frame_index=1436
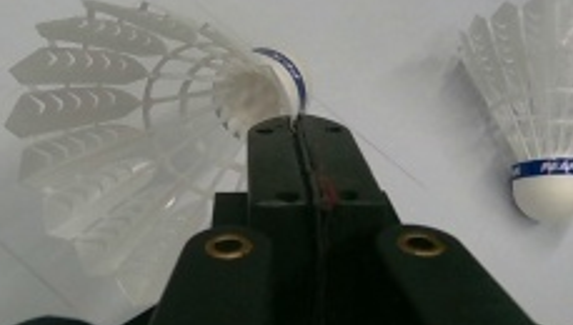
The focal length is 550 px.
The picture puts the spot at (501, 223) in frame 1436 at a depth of 216 mm.
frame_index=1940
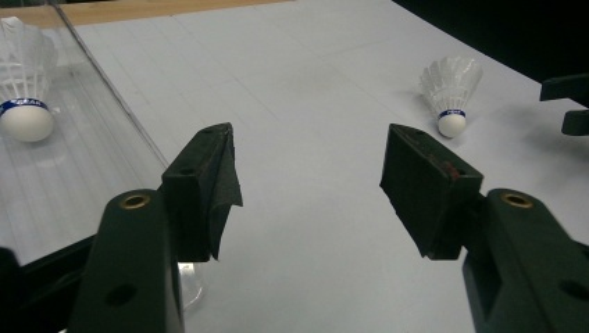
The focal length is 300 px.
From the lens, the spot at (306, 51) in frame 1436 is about 232 mm away.
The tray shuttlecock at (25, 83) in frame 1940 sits 201 mm from the camera.
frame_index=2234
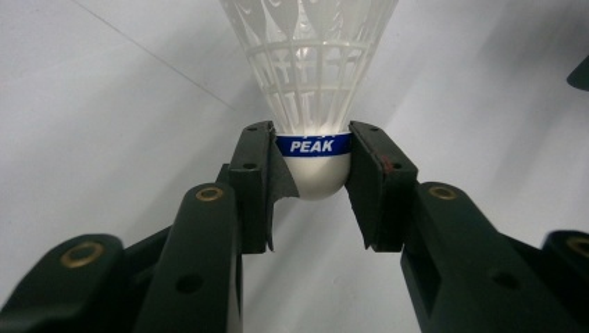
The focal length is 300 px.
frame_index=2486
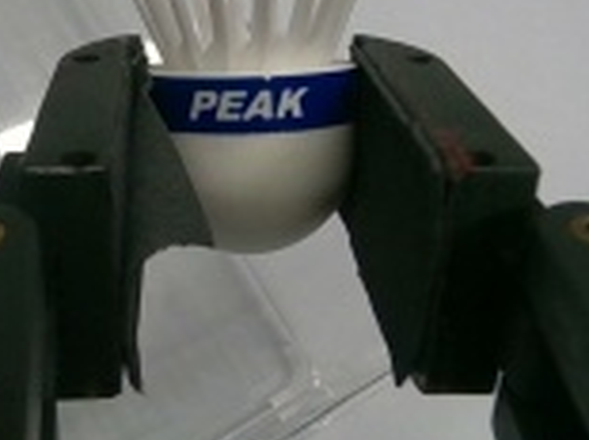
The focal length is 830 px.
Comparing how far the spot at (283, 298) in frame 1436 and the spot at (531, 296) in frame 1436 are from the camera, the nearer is the spot at (283, 298) in frame 1436.
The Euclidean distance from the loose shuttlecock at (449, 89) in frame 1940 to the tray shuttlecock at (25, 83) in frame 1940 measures 357 mm.
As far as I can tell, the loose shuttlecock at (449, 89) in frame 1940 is 308 mm from the camera.
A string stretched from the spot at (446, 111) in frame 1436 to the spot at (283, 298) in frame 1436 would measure 169 mm.
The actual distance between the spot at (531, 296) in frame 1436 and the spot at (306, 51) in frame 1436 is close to 131 mm.
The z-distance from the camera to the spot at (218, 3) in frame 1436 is 232 mm.
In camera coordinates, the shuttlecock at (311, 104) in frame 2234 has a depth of 78 mm.
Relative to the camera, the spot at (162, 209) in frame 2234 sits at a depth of 125 mm.
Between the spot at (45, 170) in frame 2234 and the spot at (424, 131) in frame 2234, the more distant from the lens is the spot at (424, 131) in frame 2234.
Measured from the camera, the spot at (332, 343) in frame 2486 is 226 mm away.
